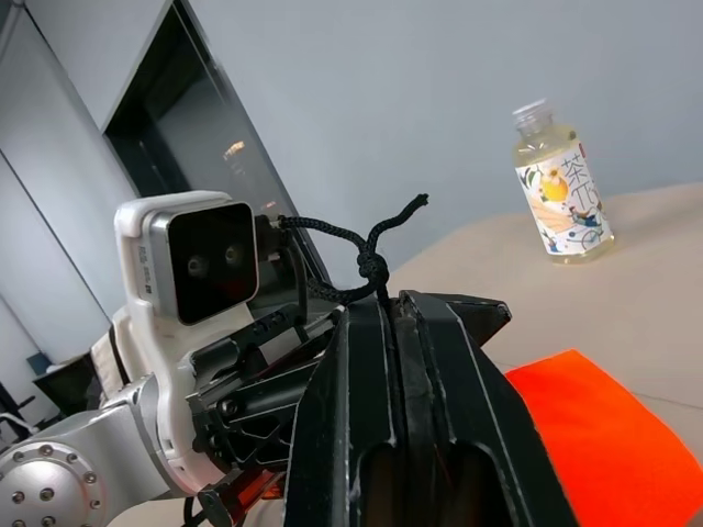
<question>In this wrist photo, which way must the small printed bottle be shifted sideways to sit at the horizontal centre?</question>
<answer>left</answer>
<question>Would carrying the small printed bottle to the orange fabric located at <604, 427> move it farther from the camera or closer to the camera?</question>
<answer>closer</answer>
<question>To land on the small printed bottle, should the orange fabric located at <604, 427> move up or down on screen?</question>
<answer>up</answer>
<question>which way should the orange fabric located at <604, 427> move sideways to be horizontally centered in the image? one word please.</question>
<answer>left</answer>
